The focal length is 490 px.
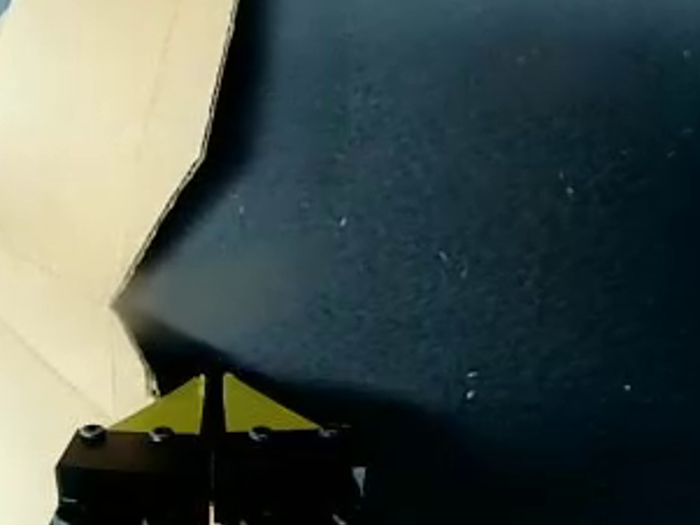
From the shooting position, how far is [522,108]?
0.265ft

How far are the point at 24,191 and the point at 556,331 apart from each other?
7.95 inches

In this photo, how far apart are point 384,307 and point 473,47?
0.052 meters

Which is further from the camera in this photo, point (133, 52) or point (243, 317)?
point (133, 52)

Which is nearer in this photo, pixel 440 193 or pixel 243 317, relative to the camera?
pixel 440 193

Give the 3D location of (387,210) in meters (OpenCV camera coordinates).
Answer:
(0.007, -0.010, 0.094)

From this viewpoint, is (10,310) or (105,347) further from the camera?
(10,310)

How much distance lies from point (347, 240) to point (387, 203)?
1.1 cm

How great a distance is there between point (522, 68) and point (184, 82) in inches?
3.24

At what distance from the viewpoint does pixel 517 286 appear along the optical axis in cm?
8.1

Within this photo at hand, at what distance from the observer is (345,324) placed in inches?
3.85

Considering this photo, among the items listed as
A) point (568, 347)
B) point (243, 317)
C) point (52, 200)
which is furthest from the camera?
point (52, 200)

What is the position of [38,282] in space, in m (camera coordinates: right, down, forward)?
(-0.119, 0.010, 0.163)

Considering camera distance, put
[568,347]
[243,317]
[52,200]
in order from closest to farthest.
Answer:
[568,347]
[243,317]
[52,200]

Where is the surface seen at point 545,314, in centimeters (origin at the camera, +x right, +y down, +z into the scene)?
(3.3, 0.9, 7.8)

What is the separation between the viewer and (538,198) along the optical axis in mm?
80

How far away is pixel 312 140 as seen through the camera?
0.103 metres

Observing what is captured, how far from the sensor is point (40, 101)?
0.173 m

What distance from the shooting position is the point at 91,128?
0.147 m

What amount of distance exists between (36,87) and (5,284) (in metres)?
0.094

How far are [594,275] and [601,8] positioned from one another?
1.82 inches

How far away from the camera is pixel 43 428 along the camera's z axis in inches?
6.25

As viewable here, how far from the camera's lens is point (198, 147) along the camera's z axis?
10.3 centimetres
